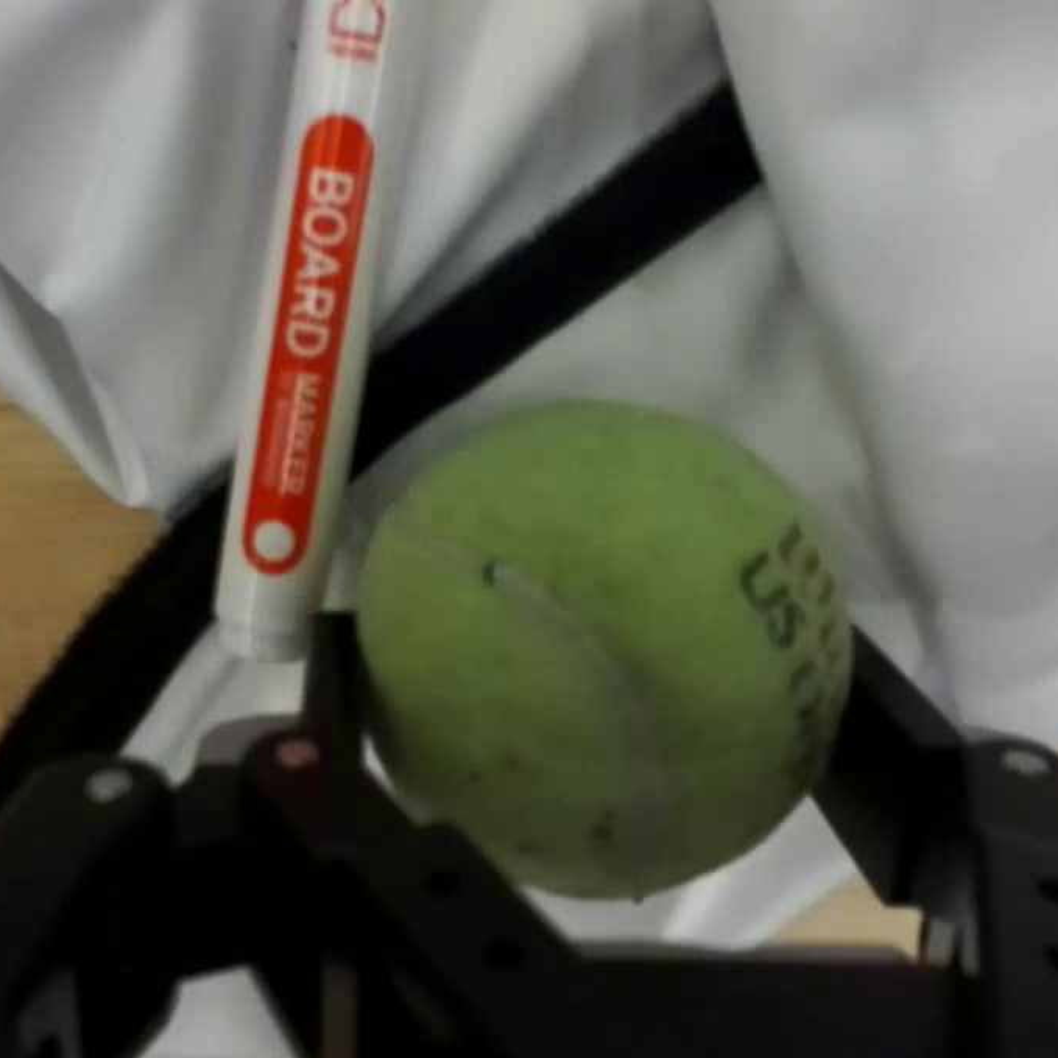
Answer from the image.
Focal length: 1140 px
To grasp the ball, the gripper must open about 6 cm.
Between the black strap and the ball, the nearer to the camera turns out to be the ball.
